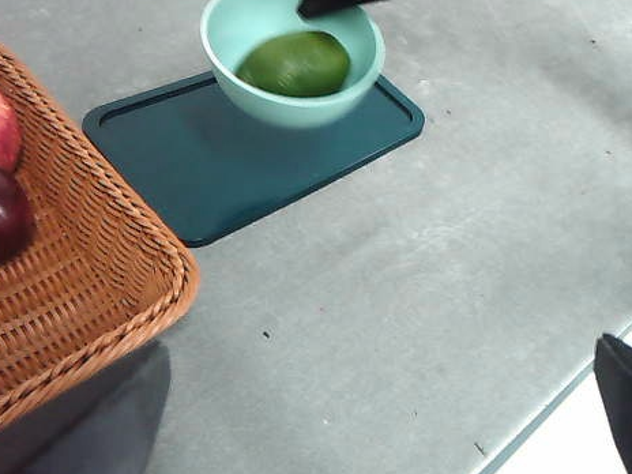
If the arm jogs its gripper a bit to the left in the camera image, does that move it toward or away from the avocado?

Toward

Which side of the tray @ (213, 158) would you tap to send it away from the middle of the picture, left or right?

Right

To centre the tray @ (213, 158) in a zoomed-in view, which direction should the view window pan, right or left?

Left

